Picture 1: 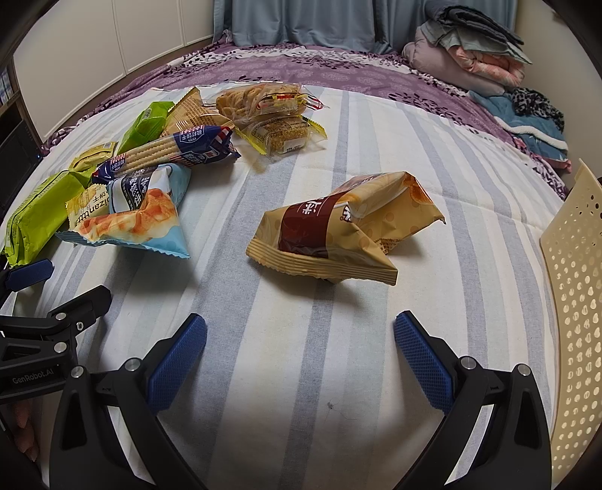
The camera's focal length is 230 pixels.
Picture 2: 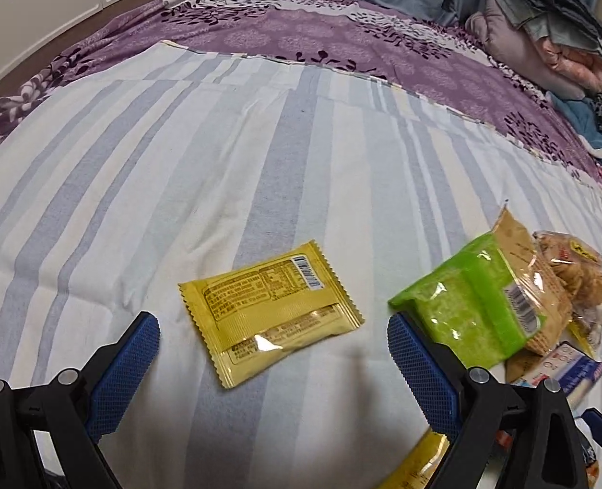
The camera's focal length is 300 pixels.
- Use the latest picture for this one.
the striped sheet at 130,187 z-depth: 17.9cm.
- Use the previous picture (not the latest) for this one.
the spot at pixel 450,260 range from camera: 13.1cm.
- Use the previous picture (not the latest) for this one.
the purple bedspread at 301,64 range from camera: 65.8cm.
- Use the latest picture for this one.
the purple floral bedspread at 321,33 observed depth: 57.6cm.
